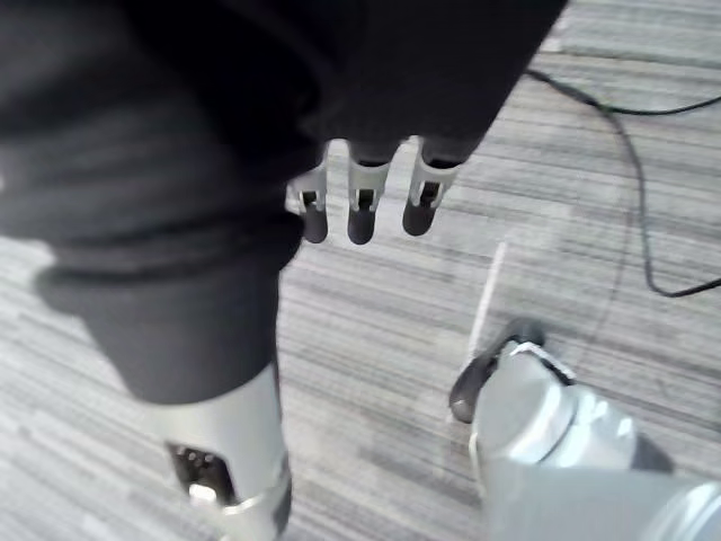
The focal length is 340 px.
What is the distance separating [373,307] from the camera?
0.600m

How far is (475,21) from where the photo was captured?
0.186 ft

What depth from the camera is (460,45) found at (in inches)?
1.88

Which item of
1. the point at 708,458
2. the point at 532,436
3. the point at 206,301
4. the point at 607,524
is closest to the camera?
the point at 206,301

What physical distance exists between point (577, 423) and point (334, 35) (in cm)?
32.9

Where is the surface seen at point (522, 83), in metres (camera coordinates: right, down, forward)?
(0.277, -0.323, 0.548)

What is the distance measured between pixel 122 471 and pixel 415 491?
0.645 meters

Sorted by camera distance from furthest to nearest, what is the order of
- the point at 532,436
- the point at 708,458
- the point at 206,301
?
1. the point at 708,458
2. the point at 532,436
3. the point at 206,301

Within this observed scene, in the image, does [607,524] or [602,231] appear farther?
[602,231]

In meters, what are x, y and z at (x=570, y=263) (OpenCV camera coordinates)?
(0.331, -0.031, 0.511)

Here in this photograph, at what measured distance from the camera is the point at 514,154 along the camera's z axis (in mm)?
546

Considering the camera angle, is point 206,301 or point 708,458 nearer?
point 206,301

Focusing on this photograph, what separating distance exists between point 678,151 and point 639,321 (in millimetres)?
250

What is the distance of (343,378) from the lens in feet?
1.991

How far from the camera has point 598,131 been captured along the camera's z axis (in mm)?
510

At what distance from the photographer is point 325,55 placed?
0.044 meters

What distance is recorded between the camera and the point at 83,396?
0.804 m

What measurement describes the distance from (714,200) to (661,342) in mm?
210

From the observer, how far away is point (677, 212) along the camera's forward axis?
47.4 centimetres

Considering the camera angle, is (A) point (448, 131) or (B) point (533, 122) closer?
(A) point (448, 131)

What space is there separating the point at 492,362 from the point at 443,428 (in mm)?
160

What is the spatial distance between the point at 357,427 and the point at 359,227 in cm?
49.2

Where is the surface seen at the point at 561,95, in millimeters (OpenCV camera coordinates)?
(330, -294, 529)
